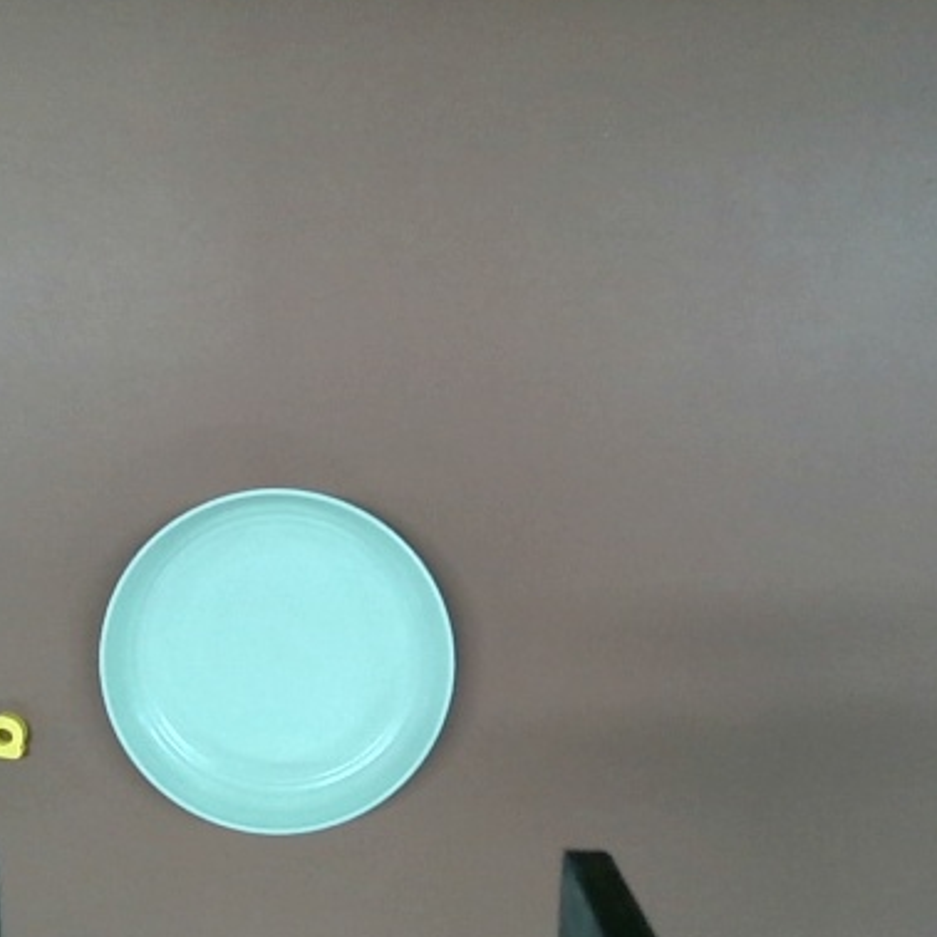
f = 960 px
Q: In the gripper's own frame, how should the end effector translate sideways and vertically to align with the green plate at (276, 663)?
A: left 29 millimetres, down 67 millimetres
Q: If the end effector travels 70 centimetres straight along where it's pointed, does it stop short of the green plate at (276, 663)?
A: no
